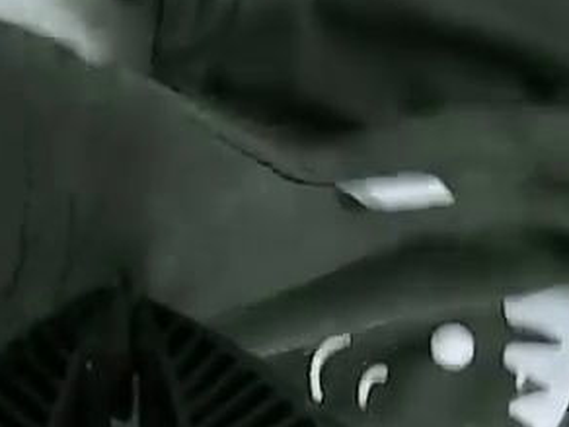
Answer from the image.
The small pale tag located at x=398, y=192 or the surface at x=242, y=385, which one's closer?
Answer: the surface at x=242, y=385
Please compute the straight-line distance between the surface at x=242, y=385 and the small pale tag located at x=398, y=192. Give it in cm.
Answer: 11.4 centimetres
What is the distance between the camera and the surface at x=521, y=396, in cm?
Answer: 24.6 centimetres
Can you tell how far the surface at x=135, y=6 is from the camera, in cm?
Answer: 21.0 centimetres
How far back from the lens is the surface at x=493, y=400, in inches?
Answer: 9.6 inches
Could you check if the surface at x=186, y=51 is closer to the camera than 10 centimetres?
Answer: no
